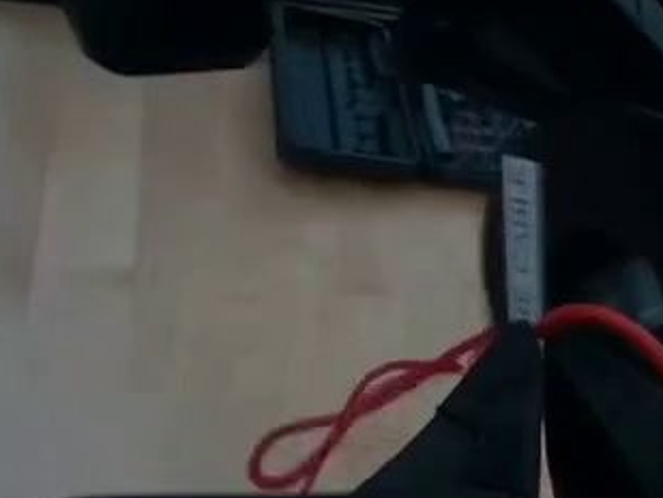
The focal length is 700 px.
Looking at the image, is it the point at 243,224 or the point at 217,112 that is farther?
the point at 217,112

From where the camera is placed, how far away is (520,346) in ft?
0.299

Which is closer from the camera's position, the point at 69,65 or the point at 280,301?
the point at 280,301

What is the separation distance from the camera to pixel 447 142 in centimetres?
44.6

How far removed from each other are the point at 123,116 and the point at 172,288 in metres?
0.133

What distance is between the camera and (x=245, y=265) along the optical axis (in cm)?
38.4

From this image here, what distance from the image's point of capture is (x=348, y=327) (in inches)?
14.42

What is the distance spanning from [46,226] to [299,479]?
0.182m

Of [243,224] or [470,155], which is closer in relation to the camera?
[243,224]

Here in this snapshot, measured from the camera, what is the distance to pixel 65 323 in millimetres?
345

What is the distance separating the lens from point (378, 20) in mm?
538

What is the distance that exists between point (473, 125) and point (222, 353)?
0.233 metres

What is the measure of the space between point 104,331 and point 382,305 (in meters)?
0.134

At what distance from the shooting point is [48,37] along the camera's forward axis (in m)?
0.480

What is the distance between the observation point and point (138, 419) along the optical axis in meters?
0.319

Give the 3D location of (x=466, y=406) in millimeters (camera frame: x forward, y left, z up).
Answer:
(74, -15, -17)

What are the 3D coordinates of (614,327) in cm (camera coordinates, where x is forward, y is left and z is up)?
(9.8, -4.2, -1.2)
